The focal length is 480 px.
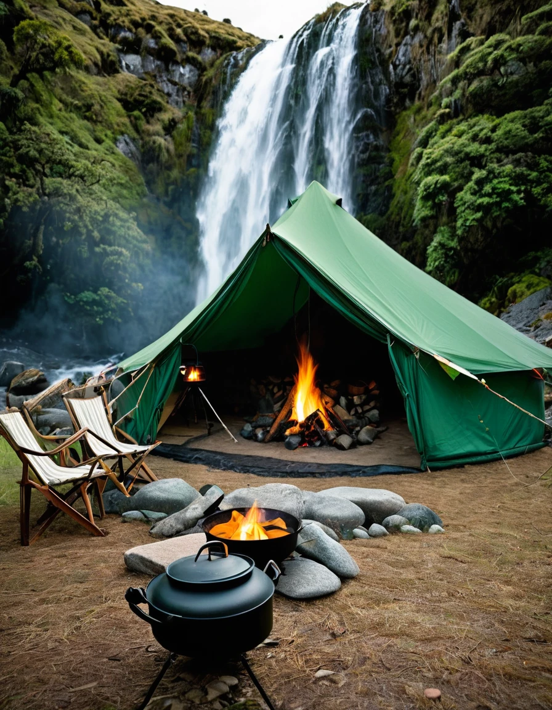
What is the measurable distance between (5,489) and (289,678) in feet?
11.7

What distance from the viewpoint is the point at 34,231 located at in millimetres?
16109

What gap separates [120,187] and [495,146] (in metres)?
12.8

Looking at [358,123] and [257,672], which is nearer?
[257,672]

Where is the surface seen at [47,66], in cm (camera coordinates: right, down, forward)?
(-779, -980, 1628)

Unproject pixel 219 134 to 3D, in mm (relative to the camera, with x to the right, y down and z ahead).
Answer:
(-2330, -9129, 19781)

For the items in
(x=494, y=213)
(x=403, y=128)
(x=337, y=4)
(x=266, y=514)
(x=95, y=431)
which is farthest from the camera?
(x=337, y=4)

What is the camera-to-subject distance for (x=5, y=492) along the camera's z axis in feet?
13.5

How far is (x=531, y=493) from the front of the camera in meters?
4.09

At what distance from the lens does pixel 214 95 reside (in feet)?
68.1

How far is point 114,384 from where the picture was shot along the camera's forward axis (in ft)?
24.8

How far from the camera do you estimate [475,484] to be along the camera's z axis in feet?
14.5

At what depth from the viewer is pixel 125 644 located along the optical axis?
1845mm

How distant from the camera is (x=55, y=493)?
3.07 metres

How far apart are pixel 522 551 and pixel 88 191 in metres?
17.4

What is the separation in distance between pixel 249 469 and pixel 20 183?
14382 mm

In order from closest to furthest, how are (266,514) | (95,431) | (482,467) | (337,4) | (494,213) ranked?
(266,514) → (95,431) → (482,467) → (494,213) → (337,4)

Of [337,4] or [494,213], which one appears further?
[337,4]

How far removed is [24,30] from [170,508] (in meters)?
18.3

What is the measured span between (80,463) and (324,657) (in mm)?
2432

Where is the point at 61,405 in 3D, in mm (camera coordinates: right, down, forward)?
(-3891, 921, 8672)

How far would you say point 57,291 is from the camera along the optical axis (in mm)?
17000

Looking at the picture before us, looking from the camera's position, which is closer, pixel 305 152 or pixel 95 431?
pixel 95 431
